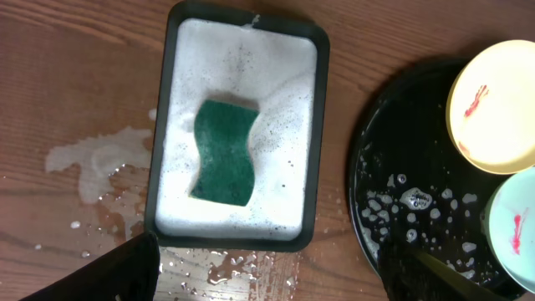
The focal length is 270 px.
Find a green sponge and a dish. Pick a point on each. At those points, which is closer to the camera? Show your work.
Green sponge: at (223, 154), depth ≈ 30.6 cm
Dish: at (493, 104), depth ≈ 39.2 cm
Comparison: 30.6 < 39.2
Closer to the camera: green sponge
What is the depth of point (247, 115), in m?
0.314
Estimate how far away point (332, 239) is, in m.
0.360
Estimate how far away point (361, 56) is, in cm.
37.6
